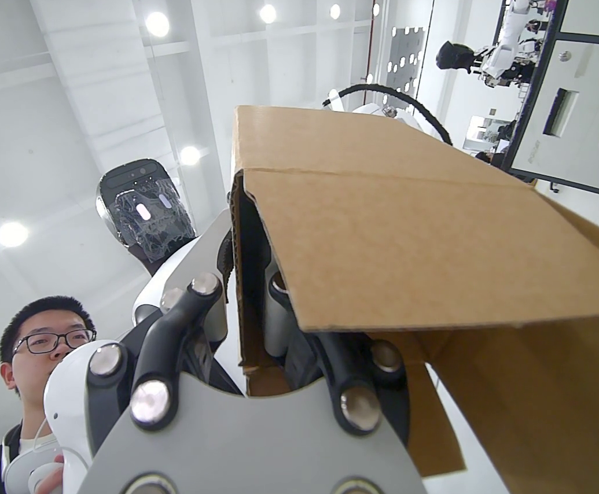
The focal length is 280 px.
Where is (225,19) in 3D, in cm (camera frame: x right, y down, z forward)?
(-104.1, -320.4, 344.4)

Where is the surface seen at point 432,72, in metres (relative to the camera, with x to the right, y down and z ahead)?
(2.736, -3.581, 5.604)

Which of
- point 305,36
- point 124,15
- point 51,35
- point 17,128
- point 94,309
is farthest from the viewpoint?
point 305,36

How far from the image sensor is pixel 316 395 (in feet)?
0.220

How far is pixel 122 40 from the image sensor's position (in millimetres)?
2388

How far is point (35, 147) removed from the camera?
2251mm

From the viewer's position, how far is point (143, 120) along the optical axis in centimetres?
285.4

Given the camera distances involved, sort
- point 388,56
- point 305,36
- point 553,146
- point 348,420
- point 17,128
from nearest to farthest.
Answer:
1. point 348,420
2. point 553,146
3. point 17,128
4. point 305,36
5. point 388,56

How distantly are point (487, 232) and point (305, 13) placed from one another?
236.94 inches

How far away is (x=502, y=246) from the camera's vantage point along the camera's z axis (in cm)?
8.9

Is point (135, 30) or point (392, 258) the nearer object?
point (392, 258)

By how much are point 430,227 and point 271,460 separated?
7.4 centimetres

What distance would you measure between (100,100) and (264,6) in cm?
309.0

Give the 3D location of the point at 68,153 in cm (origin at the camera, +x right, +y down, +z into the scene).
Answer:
(-243.0, -96.2, 249.2)

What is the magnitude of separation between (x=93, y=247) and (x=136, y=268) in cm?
70.1

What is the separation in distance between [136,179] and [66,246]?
3.285 m

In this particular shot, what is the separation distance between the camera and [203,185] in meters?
4.250

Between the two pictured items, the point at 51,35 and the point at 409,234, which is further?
the point at 51,35

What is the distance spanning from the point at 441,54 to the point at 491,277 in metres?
2.607

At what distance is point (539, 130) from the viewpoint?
0.750 metres

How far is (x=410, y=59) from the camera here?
5.779 meters

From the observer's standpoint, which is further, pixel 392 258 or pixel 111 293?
pixel 111 293

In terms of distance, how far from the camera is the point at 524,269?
83 mm
